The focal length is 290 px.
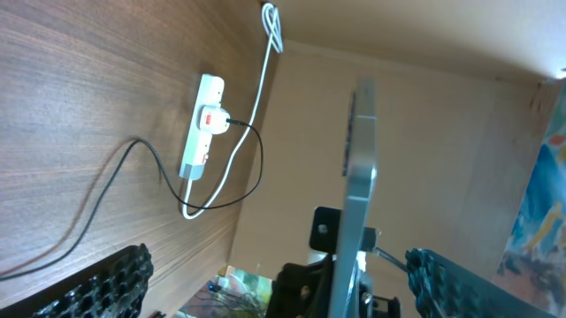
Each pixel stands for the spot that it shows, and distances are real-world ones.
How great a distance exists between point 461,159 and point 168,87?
780 millimetres

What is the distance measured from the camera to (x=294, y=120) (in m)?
0.91

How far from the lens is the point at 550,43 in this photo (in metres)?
0.57

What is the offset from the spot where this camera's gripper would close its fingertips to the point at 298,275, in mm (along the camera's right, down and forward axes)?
(13, 60, 136)

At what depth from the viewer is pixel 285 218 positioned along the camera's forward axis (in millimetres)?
938

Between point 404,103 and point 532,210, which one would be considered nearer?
point 404,103

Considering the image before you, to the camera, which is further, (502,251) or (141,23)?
(502,251)

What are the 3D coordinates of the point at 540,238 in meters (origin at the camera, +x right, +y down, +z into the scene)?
(1.868, 0.576, 2.061)

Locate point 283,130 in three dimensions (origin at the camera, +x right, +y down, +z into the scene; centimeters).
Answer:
(-0.1, -9.4, 91.8)

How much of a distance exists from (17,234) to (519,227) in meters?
2.73

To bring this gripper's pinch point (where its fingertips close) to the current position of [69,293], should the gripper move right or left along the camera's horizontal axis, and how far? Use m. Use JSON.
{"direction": "left", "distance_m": 0.046}

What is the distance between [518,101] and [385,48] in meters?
0.40

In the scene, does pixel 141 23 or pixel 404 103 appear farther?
pixel 404 103

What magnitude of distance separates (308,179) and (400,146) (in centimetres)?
29.2

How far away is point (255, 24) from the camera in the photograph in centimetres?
67.6

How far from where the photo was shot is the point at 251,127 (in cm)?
81.6

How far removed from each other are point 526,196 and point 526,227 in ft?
0.75

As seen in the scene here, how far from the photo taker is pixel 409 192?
83.8 centimetres

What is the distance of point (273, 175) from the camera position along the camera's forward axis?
0.94m

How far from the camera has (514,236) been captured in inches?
82.61

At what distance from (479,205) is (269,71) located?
0.71 meters

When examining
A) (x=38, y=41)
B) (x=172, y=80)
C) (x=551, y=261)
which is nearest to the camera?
(x=38, y=41)

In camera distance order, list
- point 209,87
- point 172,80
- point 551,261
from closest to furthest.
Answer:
point 172,80 < point 209,87 < point 551,261

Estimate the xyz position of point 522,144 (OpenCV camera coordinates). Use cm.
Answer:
(65.3, -4.2, 77.6)

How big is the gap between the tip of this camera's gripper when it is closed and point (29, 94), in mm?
306

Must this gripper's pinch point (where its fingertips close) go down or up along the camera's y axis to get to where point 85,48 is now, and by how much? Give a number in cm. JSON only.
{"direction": "up", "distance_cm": 15.3}

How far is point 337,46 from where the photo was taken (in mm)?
837
